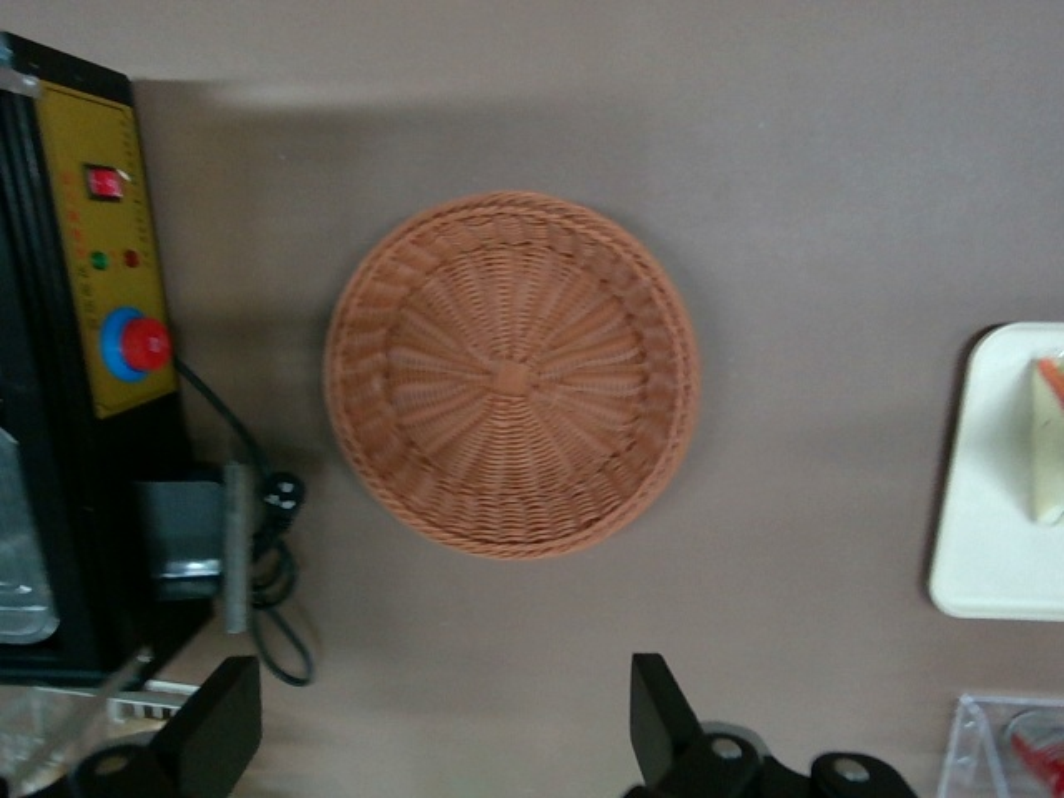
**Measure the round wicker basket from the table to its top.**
It's 5.4 centimetres tall.

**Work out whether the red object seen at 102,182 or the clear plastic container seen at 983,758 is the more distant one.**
I'd go with the clear plastic container.

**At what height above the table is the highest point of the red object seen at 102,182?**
Its top is 8.0 centimetres up.

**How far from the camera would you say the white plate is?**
About 56.3 centimetres.

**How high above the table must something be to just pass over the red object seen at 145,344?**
Its top is 8.6 centimetres up.

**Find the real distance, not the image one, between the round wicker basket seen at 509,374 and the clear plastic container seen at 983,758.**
It comes to 58.4 centimetres.

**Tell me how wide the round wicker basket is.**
29.1 centimetres wide.

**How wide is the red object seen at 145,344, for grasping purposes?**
The red object seen at 145,344: about 3.8 centimetres.

